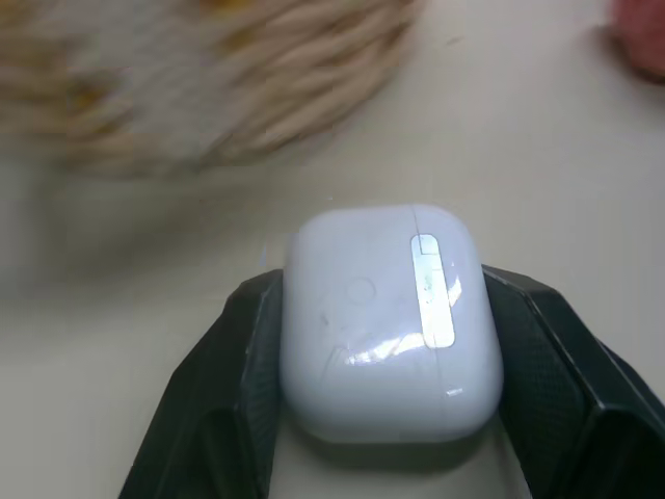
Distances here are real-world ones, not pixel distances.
What distance is there between the spot at x=182, y=398 and the spot at x=257, y=455?
=> 1.5 cm
From the spot at x=318, y=332, how far is the spot at x=180, y=45?
=> 7.2 cm
What's the z-distance of the spot at x=180, y=45 from the camera?
=> 9.3 cm
Distance from camera: which is greater, the spot at x=318, y=332 or the spot at x=652, y=412?
=> the spot at x=318, y=332
Which is more close to camera, the spot at x=440, y=256 or the spot at x=257, y=455?
=> the spot at x=257, y=455
If you stretched a string from the spot at x=652, y=412 straight to the spot at x=440, y=256, how long would it be?
=> 4.3 cm
The spot at x=295, y=321: more than 5 cm from the lens or not? (yes/no)
=> yes
